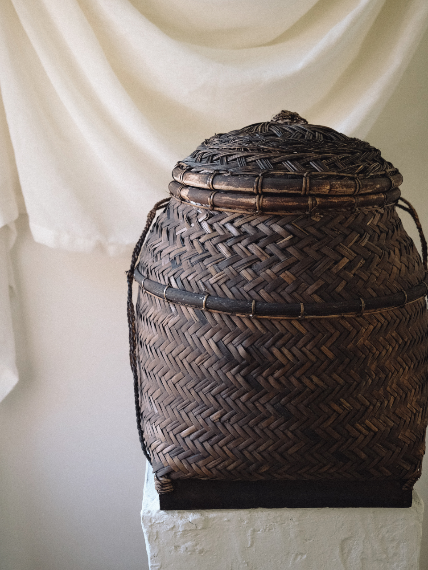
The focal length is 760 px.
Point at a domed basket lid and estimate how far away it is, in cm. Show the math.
Position in the image: (287, 162)
Opposite edges: (177, 164), (397, 168)
Size in pixels = √((397 − 177)² + (168 − 164)²) = 220 px
Physical size ≈ 22.8 cm
Depth = focal length × physical size ÷ size in pixels = 760 × 22.8 ÷ 220 = 78.8 cm
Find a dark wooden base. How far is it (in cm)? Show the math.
Position in the image: (282, 494)
Opposite edges: (159, 496), (411, 494)
Size in pixels = √((411 − 159)² + (496 − 494)²) = 252 px
Physical size ≈ 27.9 cm
Depth = focal length × physical size ÷ size in pixels = 760 × 27.9 ÷ 252 = 84.1 cm
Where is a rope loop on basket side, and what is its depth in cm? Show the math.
Position in the image: (133, 319)
Opposite edges: (149, 462), (160, 200)
Size in pixels = √((160 − 149)² + (462 − 200)²) = 262 px
Physical size ≈ 31.3 cm
Depth = focal length × physical size ÷ size in pixels = 760 × 31.3 ÷ 262 = 90.8 cm
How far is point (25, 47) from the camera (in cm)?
105.0
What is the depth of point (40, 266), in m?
1.19
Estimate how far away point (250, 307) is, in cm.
75.0
